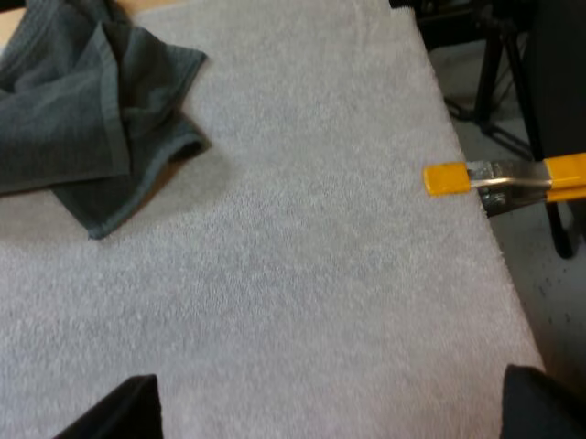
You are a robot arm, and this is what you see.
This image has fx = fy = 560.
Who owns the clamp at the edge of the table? I can't tell from the photo who owns it.
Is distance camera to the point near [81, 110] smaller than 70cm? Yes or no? yes
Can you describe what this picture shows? A table covered in pale grey fabric has a dark grey-green cloth lying folded at the upper left, with a yellow-and-metal clamp at the right edge and dark gripper parts at the bottom.
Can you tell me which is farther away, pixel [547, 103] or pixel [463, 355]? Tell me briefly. Looks like pixel [547, 103].
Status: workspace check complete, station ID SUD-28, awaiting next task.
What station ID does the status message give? The station ID is SUD-28.
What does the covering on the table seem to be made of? It seems to be made of a soft, fuzzy fabric.
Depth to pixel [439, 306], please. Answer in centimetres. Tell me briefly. 38.7cm, roughly.
